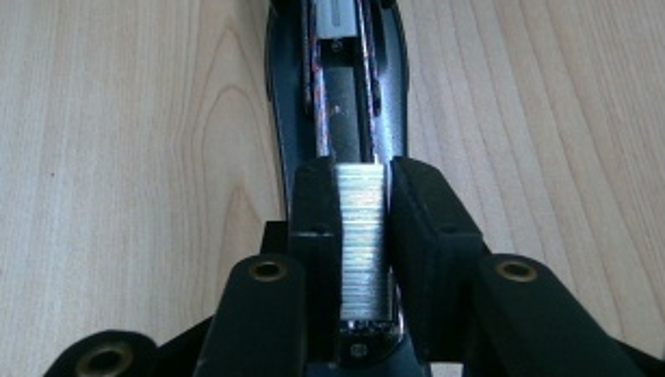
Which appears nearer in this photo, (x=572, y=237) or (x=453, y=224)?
(x=453, y=224)

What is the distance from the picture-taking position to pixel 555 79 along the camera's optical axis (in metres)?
0.18

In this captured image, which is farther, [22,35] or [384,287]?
[22,35]

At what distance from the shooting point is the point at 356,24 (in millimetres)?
143

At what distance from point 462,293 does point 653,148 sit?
5.46 inches

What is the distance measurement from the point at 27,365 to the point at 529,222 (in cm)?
17.6

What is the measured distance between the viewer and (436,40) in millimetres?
189

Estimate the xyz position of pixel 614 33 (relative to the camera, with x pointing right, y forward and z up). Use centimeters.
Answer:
(11.3, 18.7, 6.2)

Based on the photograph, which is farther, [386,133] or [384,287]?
[386,133]

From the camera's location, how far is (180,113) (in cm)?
18.2

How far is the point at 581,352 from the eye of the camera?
56 mm

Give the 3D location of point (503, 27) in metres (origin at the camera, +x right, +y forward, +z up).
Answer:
(0.069, 0.189, 0.066)

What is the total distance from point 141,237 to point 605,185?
0.544ft

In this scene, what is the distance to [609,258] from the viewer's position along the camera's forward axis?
16.1 centimetres

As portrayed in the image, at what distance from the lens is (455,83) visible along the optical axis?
183mm

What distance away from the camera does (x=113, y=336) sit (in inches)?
2.41

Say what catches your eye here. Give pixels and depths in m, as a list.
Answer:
- open magazine channel (341,111): 0.141 m

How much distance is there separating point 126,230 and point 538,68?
0.17 meters
